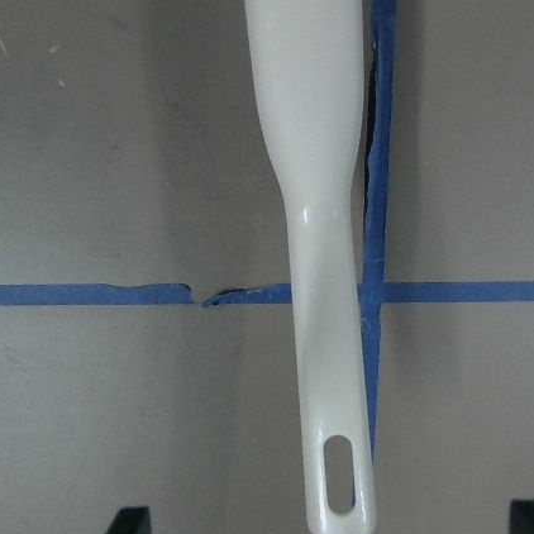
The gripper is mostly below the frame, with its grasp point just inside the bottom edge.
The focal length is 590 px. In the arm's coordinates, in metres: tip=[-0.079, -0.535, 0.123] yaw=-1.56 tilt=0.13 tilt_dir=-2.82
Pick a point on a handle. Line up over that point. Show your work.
Handle: at (306, 43)
Going straight down, the gripper lands at: (311, 441)
Offset right in the picture ≈ 0.002 m
Offset up in the picture ≈ 0.133 m
Picture right, in the arm's axes = (cos(yaw), sin(yaw)) = (cos(-1.56), sin(-1.56)) = (0.011, -1.000)
Picture up, in the arm's axes = (-sin(yaw), cos(yaw)) = (1.000, 0.011)
Move = offset right · picture right + offset up · picture up = 0.002 · (0.011, -1.000) + 0.133 · (1.000, 0.011) = (0.133, -0.001) m
Target = tip + move = (-0.079, -0.535) + (0.133, -0.001) = (0.054, -0.536) m
Length of the move = √(0.133² + (-0.001)²) = 0.133 m
Lined up before moving (within 0.02 m)? 0.133 ≥ 0.02, so no
